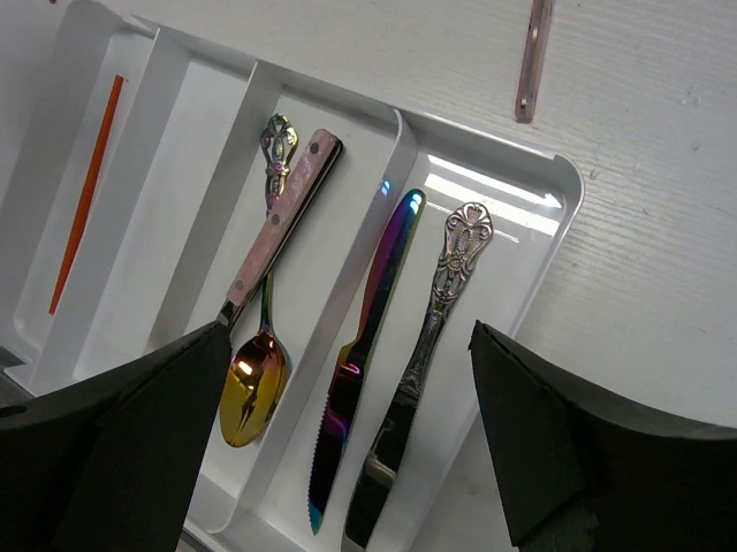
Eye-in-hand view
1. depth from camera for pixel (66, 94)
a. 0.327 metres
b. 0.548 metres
a. 0.327 metres
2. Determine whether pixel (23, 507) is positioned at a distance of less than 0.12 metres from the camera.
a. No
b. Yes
b. Yes
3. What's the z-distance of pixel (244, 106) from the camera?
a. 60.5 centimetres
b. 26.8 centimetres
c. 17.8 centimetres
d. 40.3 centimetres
b. 26.8 centimetres
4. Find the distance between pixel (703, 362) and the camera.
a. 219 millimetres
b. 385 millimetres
a. 219 millimetres
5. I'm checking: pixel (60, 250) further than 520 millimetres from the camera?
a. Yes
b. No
b. No
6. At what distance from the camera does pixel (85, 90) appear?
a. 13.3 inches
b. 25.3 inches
a. 13.3 inches
